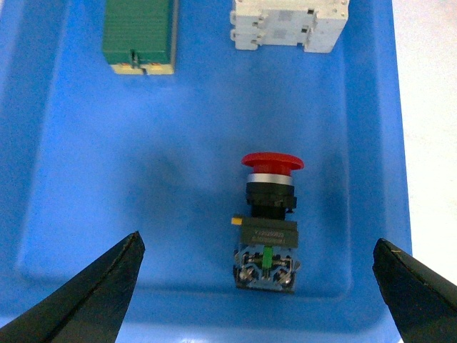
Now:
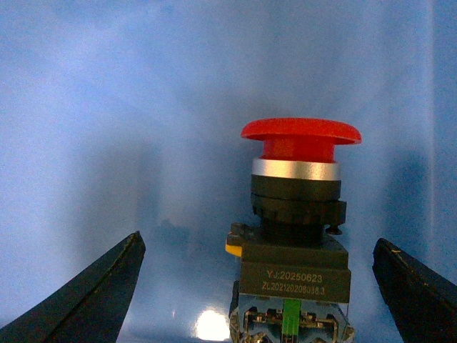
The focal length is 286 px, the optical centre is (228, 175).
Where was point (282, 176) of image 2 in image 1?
[263, 181]
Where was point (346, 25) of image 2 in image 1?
[299, 104]
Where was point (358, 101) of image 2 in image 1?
[306, 147]
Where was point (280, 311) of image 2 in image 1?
[261, 254]
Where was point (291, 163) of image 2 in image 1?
[268, 175]
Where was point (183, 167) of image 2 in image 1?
[201, 181]
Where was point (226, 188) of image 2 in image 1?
[228, 195]
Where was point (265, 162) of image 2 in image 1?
[254, 175]
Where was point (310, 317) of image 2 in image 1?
[278, 257]
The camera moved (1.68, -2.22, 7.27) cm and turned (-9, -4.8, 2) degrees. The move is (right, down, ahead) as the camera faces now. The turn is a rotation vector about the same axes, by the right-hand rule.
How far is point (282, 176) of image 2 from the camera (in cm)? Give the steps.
In image 1: (263, 181)
Lens distortion: small
Without the rotation = (263, 181) rotated by (9, 4.8, -2) degrees = (288, 134)
Parallax in y = 134 - 176 = -42 px
Pixels from centre = 134 - 175 = -41 px
Depth = (focal length * move down - pixels from centre * move ahead) / parallax = (286 * (-2.22) - (-41) * 7.27) / (-42) = (-634.92 - (-298.07)) / (-42) = -336.85 / (-42) = 8.0 cm
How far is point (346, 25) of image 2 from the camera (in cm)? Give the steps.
In image 1: (299, 104)
Lens distortion: small
Without the rotation = (299, 104) rotated by (9, 4.8, -2) degrees = (326, 48)
Parallax in y = 48 - 25 = 23 px
Pixels from centre = 48 - 175 = -127 px
Depth = (focal length * move down - pixels from centre * move ahead) / parallax = (286 * (-2.22) - (-127) * 7.27) / 23 = (-634.92 - (-923.29)) / 23 = 288.37 / 23 = 12.5 cm
